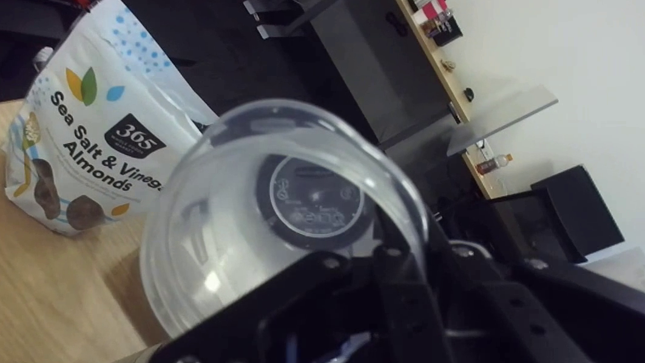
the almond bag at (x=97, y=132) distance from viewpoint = 0.307 m
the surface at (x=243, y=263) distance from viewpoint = 0.178 m
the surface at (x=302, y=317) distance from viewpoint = 0.105 m
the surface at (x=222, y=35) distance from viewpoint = 2.765 m
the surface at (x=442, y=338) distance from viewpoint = 0.084 m
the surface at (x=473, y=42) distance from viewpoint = 3.421 m
